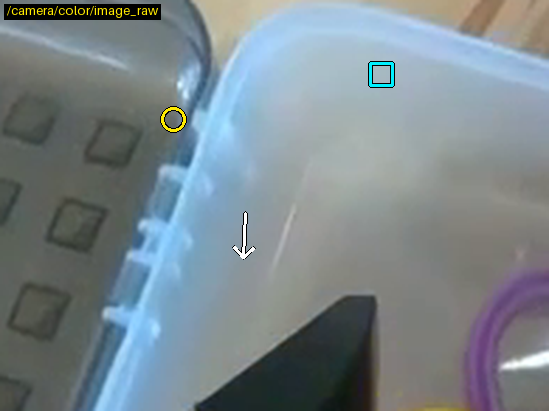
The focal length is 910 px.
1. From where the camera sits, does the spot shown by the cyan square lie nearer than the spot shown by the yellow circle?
yes
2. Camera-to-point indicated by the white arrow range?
around 170 millimetres
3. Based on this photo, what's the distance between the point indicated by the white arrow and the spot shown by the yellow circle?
around 34 millimetres
